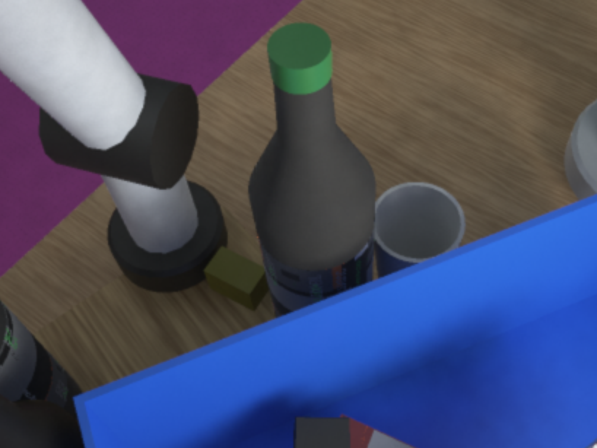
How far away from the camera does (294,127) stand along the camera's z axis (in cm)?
37.9

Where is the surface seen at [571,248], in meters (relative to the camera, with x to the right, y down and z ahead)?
(0.182, 0.016, 0.494)

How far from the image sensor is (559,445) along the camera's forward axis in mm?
536

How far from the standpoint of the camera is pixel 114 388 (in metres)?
0.407

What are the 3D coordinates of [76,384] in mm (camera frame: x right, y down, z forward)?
(-168, 122, 581)

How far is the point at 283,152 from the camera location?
0.401m

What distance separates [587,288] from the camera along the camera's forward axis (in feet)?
1.887

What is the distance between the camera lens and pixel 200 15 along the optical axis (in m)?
1.697

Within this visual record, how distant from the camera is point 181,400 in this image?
45.2 centimetres

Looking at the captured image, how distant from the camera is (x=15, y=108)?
158.5 centimetres

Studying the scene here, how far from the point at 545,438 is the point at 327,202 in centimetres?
26.6

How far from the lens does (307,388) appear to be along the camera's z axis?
0.518m

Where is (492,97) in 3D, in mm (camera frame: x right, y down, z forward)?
(186, -122, 714)
